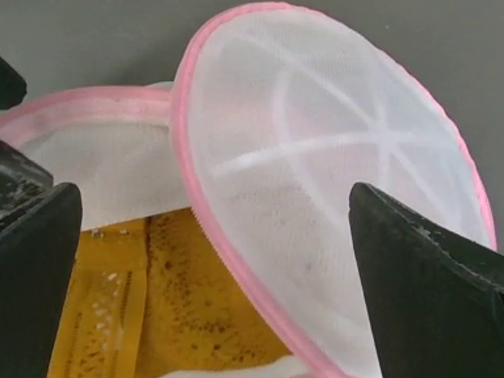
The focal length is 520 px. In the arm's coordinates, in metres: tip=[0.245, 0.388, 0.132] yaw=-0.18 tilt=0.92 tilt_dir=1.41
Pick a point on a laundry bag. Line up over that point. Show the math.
Laundry bag: pixel (214, 320)
Spot straight below the gripper: (215, 194)
Error right in the image ≈ -0.001 m
Error up in the image ≈ -0.050 m
Image right, in the arm's axes = (cos(yaw), sin(yaw)) = (cos(-0.18), sin(-0.18)) = (0.984, -0.179)
Image up, in the arm's axes = (-sin(yaw), cos(yaw)) = (0.179, 0.984)
Move = error right * image right + error up * image up = -0.001 * (0.984, -0.179) + (-0.050) * (0.179, 0.984) = (-0.010, -0.049) m
Goal = tip + move = (0.245, 0.388) + (-0.010, -0.049) = (0.235, 0.339) m
Length of the move = sqrt((-0.010)^2 + (-0.049)^2) = 0.050 m
Lined up before the move (within 0.02 m)? 0.050 >= 0.02, so no
